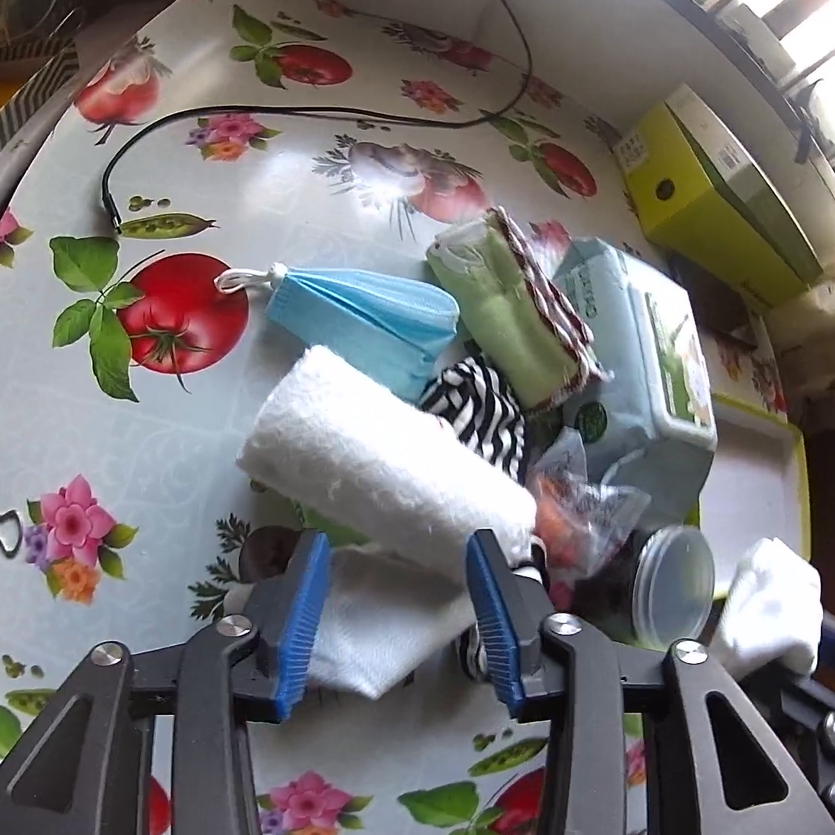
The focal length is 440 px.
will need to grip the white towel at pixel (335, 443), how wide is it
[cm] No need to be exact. Probably around 5cm.
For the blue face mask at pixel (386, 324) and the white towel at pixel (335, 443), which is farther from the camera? The blue face mask is the farther one.
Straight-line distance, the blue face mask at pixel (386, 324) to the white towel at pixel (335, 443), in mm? Best guess: 80mm.
